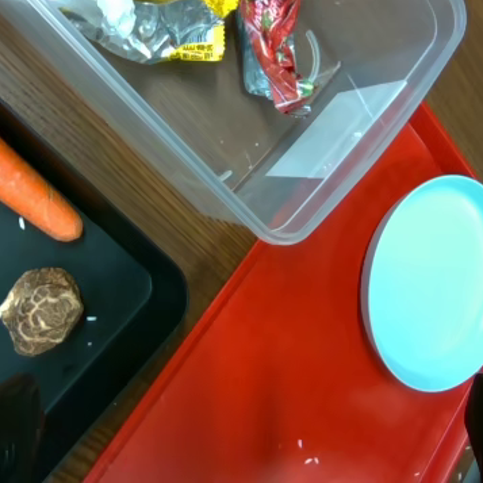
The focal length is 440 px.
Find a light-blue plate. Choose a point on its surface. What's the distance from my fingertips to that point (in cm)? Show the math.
Where the fingertips would meet: pixel (253, 396), depth ≈ 9.5 cm
Light-blue plate: pixel (439, 272), depth ≈ 39.3 cm
Ahead = object depth − fingertip depth = 39.3 − 9.5 = 29.8 cm
Right of the fingertips ≈ 16.3 cm
Down from the fingertips ≈ -0.5 cm
Total distance = √(ahead² + right² + down²) = √(29.8² + 16.3² + (-0.5)²) = 34.0 cm
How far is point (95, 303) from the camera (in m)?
0.258
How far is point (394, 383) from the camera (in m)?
0.379
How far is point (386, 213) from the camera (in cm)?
36.0
